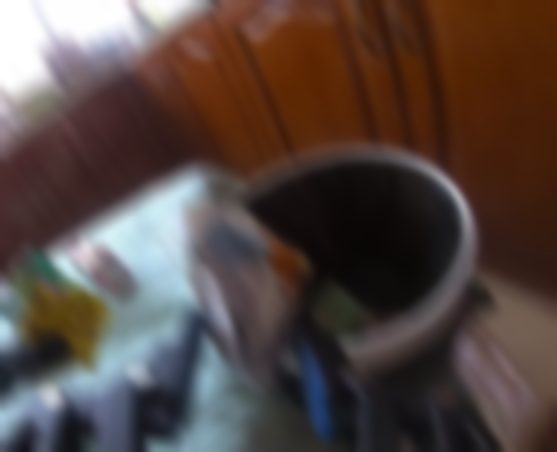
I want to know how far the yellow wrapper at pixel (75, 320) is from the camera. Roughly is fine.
roughly 14 cm
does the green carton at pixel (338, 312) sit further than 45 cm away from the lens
nope
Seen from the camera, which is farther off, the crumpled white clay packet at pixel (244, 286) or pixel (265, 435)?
pixel (265, 435)
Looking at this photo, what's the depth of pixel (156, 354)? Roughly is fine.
roughly 8 cm
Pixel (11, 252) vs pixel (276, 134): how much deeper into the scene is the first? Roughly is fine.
roughly 26 cm
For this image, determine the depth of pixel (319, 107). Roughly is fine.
roughly 67 cm
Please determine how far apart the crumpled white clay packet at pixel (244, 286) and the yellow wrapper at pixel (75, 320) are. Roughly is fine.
roughly 11 cm
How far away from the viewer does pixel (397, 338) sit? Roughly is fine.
roughly 14 cm
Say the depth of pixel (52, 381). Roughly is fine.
roughly 21 cm
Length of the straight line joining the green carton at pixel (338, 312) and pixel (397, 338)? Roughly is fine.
roughly 15 cm
